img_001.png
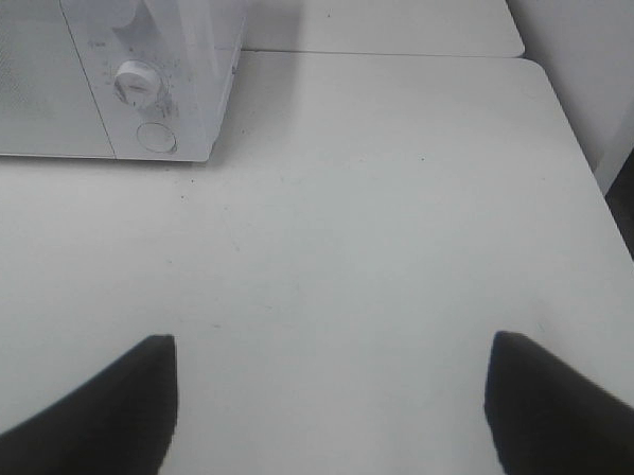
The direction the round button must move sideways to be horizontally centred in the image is right.
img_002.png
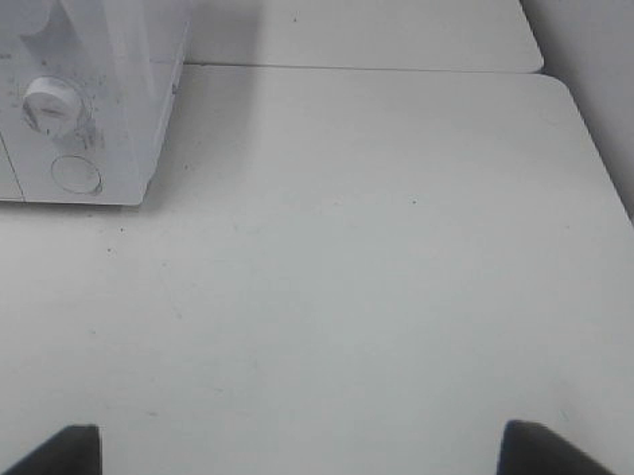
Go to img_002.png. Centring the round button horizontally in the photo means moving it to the right.
